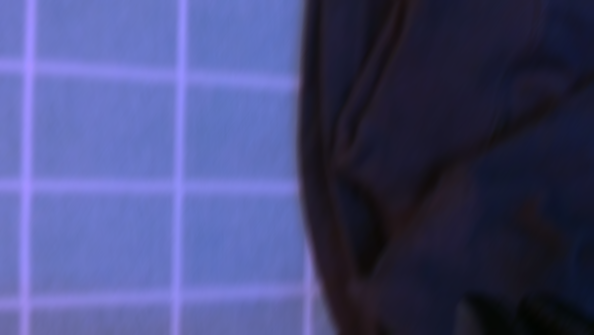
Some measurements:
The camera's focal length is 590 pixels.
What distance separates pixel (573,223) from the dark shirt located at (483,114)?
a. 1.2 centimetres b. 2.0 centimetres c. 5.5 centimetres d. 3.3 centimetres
c
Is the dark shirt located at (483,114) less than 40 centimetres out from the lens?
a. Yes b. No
a
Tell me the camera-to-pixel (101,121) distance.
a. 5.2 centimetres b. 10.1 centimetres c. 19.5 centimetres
c
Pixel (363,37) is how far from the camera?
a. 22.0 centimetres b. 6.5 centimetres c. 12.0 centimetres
a
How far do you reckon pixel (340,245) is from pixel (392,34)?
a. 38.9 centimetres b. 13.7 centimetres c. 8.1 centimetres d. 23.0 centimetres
c
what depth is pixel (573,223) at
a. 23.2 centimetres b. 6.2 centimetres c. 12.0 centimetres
a
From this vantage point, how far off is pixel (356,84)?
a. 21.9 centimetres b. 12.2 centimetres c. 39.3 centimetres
a
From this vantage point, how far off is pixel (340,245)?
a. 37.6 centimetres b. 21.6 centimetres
b
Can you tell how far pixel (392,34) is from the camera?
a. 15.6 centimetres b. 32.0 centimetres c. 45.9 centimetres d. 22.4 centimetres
d
